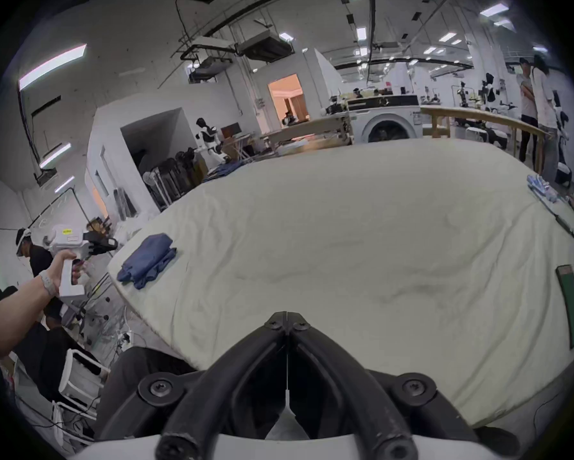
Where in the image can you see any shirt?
[148, 255]

